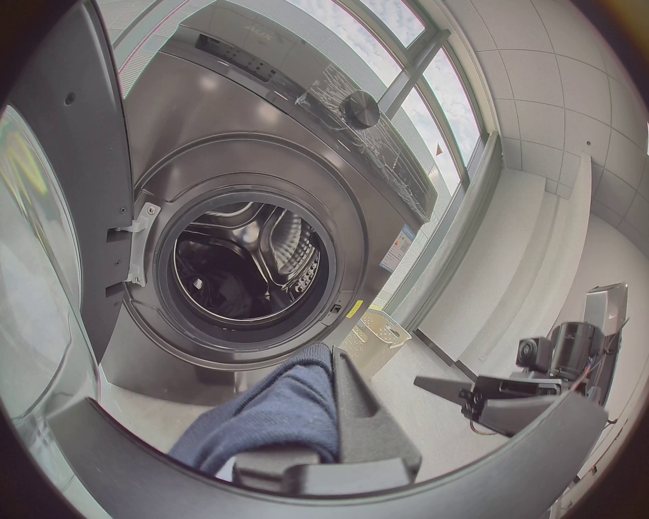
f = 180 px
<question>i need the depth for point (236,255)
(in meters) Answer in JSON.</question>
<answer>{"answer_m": 0.515}</answer>
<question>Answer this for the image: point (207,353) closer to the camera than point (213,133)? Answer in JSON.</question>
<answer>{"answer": false}</answer>
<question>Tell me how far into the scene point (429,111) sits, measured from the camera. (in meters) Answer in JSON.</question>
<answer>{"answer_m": 1.072}</answer>
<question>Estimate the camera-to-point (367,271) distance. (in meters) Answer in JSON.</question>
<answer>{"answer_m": 0.377}</answer>
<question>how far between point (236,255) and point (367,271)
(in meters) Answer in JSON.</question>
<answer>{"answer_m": 0.398}</answer>
